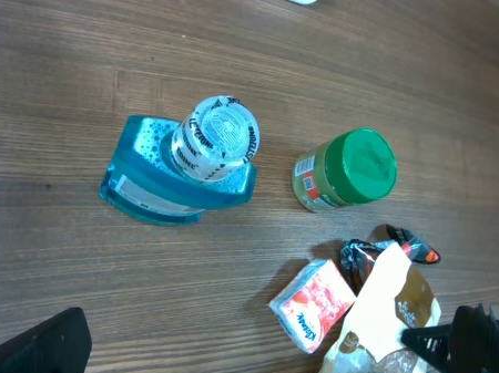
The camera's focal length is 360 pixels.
### Project the fingertip-to-blue bottle vector onto the approach axis: how long is it?
8.8 centimetres

### Tell me whether the green-lidded jar is left or right of the end effector.
right

### Quick one: lateral offset from the jaws to the blue bottle?
left 4.2 centimetres

### Would the gripper still be short of the green-lidded jar after advancing 9 centimetres in the direction it points?
yes

